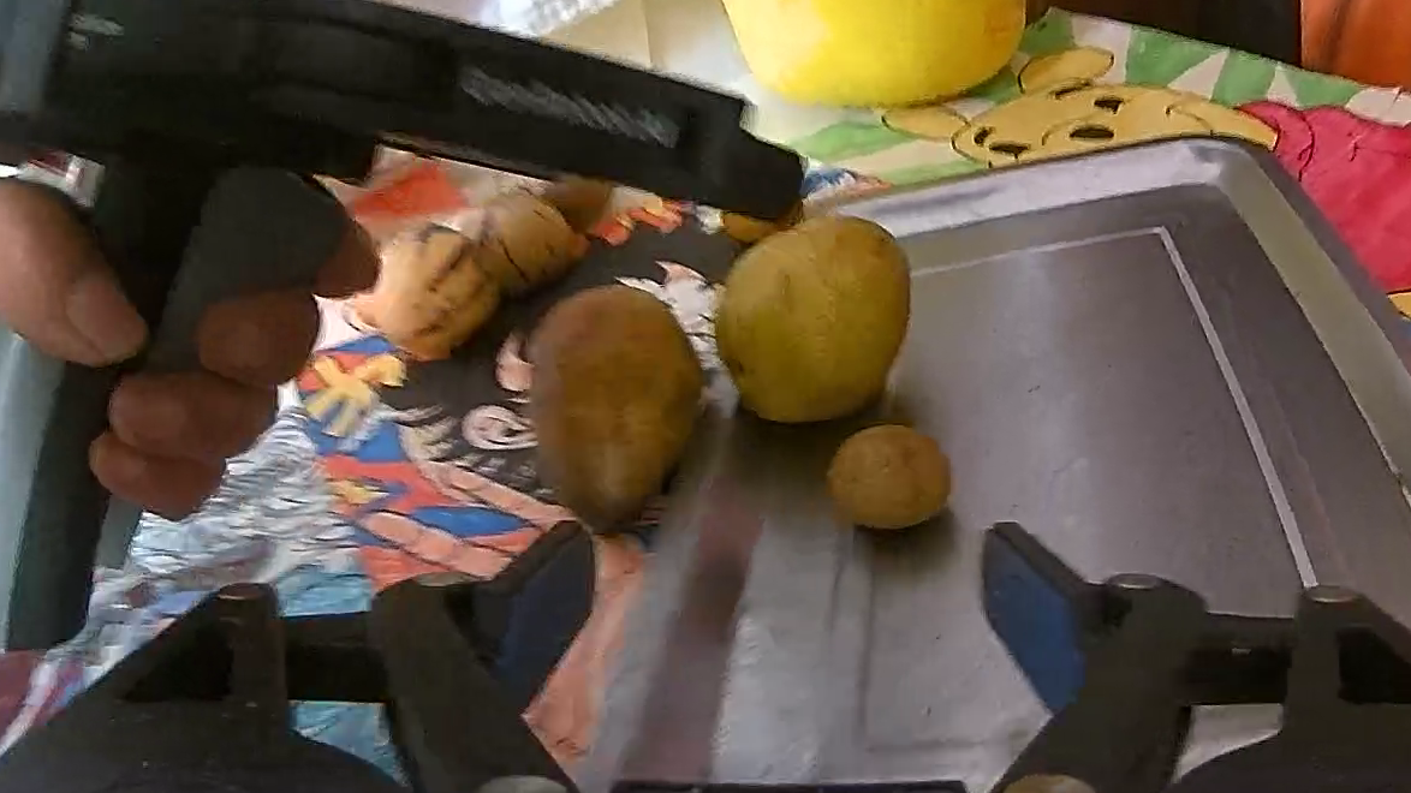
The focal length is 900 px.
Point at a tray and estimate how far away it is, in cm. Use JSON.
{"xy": [1200, 359], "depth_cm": 24.5}
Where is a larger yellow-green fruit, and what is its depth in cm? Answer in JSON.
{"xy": [815, 317], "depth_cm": 25.2}
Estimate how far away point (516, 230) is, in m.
0.370
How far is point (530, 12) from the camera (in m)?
0.494
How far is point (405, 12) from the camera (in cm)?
12.0
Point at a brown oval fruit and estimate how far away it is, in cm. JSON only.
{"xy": [617, 404], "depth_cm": 23.9}
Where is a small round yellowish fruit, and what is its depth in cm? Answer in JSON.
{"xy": [889, 476], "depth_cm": 21.1}
